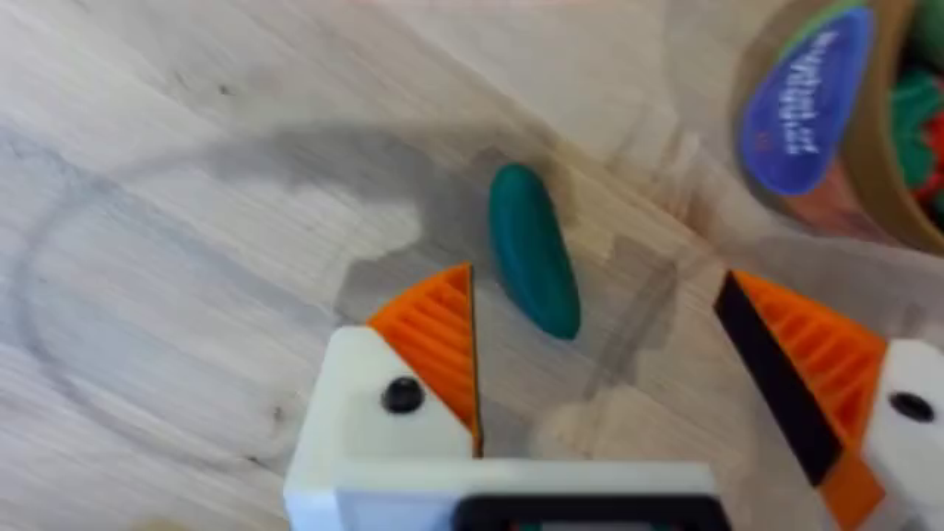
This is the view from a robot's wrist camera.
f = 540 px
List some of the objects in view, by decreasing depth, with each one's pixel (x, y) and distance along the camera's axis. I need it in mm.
- red toy piece: [931, 193], 255 mm
- green toy piece: [527, 244], 254 mm
- green toy piece: [918, 98], 237 mm
- brown cardboard container: [865, 195], 226 mm

